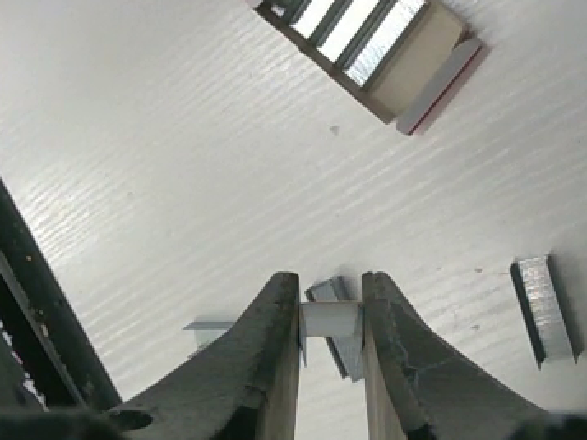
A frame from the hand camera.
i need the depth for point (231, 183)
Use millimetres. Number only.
275
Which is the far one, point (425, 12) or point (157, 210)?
point (157, 210)
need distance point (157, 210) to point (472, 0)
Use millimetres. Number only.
148
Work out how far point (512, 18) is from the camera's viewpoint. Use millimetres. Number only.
220
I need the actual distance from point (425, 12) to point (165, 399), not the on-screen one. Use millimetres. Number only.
177
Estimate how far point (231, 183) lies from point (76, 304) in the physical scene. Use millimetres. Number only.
99
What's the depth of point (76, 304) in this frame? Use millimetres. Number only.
320
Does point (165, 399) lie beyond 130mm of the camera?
Nope.
